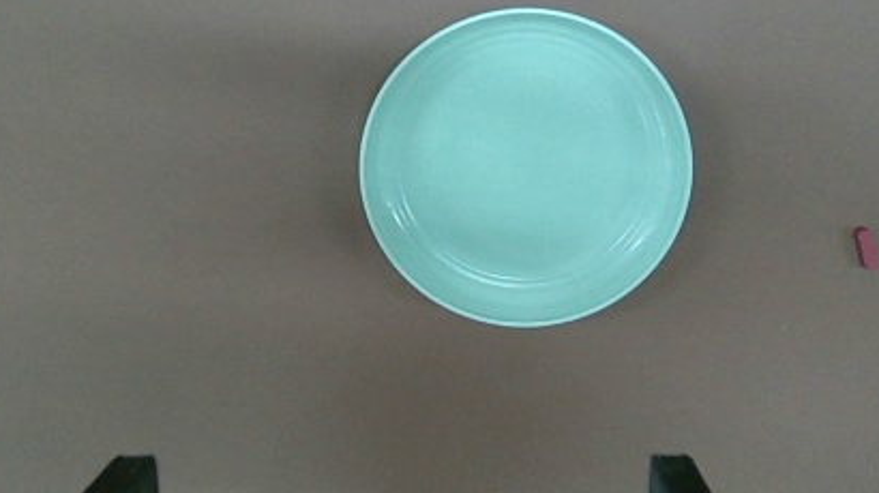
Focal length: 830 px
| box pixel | Not in view. |
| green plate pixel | 528,168 |
